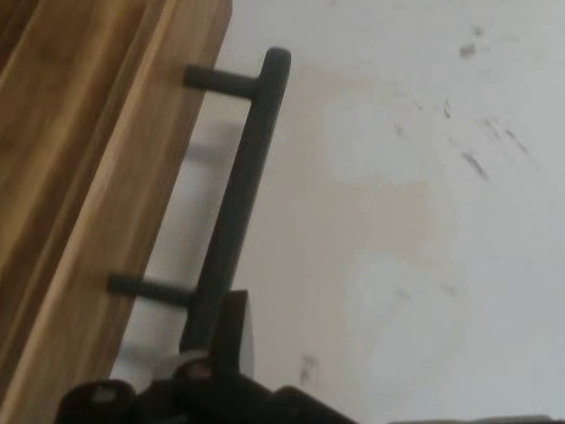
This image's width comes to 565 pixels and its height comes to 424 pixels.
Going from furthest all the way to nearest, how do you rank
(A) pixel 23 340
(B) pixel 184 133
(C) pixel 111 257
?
(B) pixel 184 133 > (C) pixel 111 257 > (A) pixel 23 340

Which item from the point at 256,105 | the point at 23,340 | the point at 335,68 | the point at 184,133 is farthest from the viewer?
the point at 335,68

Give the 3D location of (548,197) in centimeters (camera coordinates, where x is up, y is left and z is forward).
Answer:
(0.9, -16.2, 45.3)

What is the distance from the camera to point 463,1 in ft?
1.734

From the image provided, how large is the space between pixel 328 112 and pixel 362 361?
16.5cm

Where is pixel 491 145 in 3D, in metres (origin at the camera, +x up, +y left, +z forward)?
(0.042, -0.133, 0.470)

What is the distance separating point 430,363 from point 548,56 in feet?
0.783

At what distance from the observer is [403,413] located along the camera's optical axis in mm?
389

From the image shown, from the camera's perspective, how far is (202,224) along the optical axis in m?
0.438

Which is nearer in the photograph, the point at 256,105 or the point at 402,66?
the point at 256,105

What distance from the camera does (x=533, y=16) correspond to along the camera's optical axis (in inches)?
20.60

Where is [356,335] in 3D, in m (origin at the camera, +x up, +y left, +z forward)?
(-0.068, -0.040, 0.408)

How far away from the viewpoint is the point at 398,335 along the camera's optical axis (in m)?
0.409

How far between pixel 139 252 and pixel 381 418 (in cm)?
15.4

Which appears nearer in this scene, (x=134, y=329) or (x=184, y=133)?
(x=134, y=329)

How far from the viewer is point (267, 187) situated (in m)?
0.452

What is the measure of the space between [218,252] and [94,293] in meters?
0.074

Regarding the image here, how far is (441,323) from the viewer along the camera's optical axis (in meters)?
0.413

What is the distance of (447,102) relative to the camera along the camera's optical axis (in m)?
0.485

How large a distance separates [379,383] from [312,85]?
7.90 inches

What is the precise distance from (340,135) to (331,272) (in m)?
0.095

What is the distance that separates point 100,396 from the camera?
121 mm
